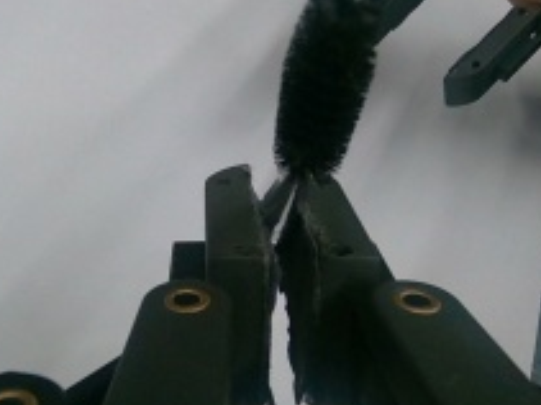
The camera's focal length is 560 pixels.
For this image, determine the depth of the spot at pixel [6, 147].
Around 10.1 in.
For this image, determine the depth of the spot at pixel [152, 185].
Around 10.7 in.
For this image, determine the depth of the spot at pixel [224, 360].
Around 2.5 in.
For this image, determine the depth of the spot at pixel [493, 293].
Around 11.9 in.
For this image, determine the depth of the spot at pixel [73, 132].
Around 10.8 in.
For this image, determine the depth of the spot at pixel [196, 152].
Around 11.4 in.
